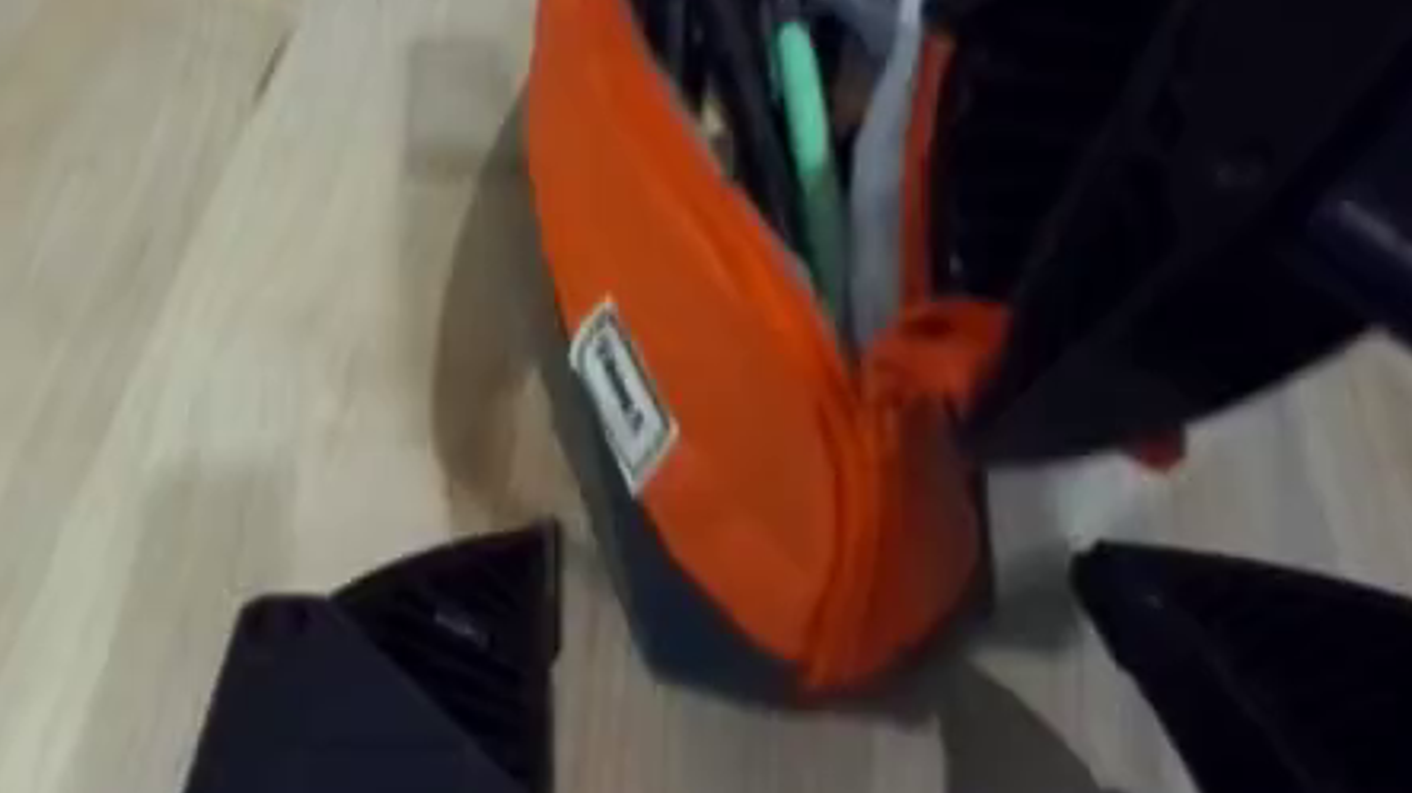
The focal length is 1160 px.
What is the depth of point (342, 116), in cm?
33.0
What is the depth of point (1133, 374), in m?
0.14
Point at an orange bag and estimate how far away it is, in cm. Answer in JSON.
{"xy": [776, 472], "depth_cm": 20.7}
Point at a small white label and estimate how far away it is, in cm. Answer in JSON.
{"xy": [639, 428], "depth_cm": 23.7}
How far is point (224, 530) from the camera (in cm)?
26.3
